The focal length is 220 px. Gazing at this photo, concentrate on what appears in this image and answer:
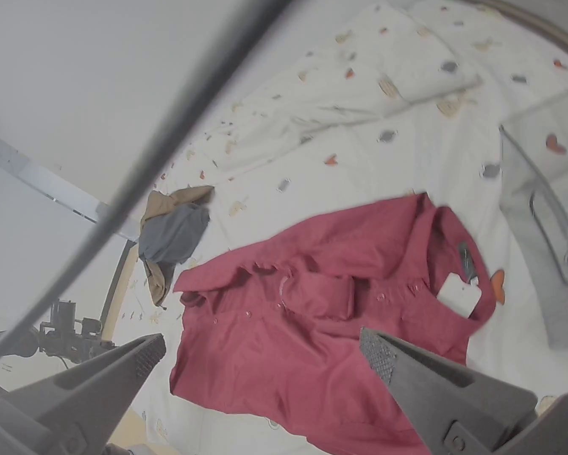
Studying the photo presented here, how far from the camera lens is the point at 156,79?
0.92 metres

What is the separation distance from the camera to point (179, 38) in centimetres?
76.5

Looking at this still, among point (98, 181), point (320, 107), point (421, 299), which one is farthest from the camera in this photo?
point (98, 181)

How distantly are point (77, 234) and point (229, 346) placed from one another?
11.060 feet

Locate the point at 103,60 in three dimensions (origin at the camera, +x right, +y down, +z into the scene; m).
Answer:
(-0.954, -0.920, 0.766)

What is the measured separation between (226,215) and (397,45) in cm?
70.5

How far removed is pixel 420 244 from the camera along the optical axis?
0.914 ft

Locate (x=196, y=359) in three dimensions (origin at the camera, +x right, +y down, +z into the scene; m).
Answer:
(-0.203, 0.316, 0.451)

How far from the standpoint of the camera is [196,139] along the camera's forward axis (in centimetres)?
113.6

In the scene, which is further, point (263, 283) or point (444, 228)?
point (263, 283)

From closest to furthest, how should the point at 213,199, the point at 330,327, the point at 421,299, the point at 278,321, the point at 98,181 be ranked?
the point at 421,299, the point at 330,327, the point at 278,321, the point at 213,199, the point at 98,181

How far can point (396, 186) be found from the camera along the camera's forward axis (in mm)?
375

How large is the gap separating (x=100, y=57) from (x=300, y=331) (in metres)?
1.54

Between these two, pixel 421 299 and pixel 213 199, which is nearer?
pixel 421 299

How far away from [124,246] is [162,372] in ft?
10.37

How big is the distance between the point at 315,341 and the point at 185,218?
1.927 feet

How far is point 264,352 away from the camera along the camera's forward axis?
1.203 feet

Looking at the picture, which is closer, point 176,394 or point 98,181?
point 176,394

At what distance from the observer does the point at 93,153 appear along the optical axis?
1329 mm

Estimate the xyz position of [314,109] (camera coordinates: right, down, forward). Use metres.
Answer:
(0.085, -0.314, 0.545)

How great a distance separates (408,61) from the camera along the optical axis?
1.325 ft

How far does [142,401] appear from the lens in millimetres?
503

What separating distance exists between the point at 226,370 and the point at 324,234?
1.098 feet
